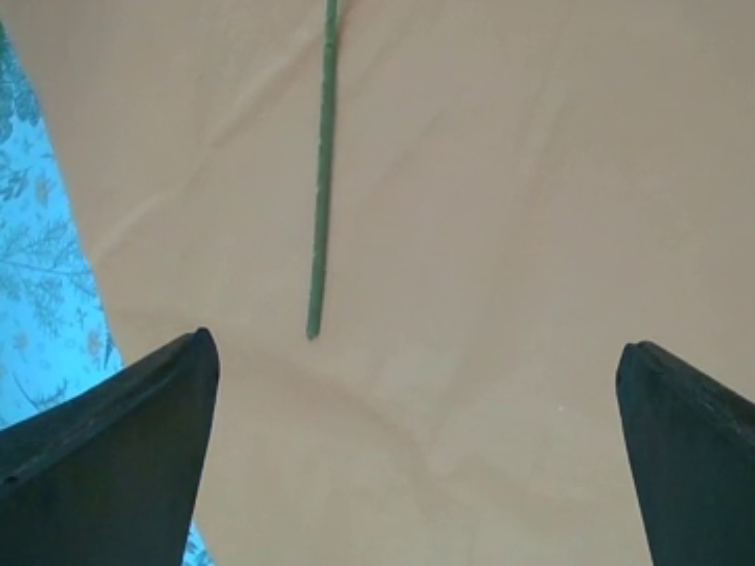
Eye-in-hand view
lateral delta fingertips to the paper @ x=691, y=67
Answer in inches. 3.7 in right
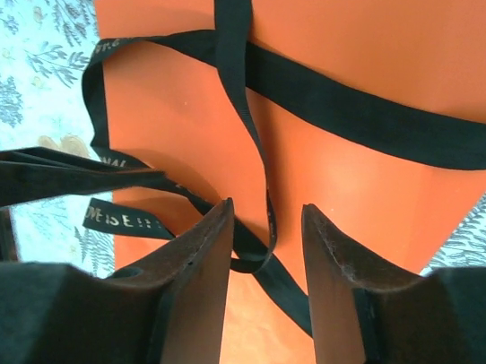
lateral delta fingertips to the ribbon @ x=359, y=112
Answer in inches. 1.7 in right
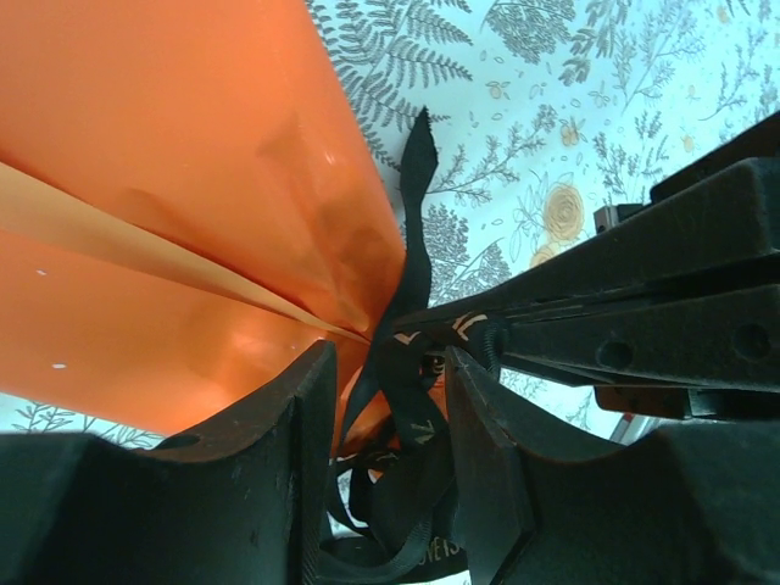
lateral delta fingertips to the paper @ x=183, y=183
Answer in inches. 2.6 in left
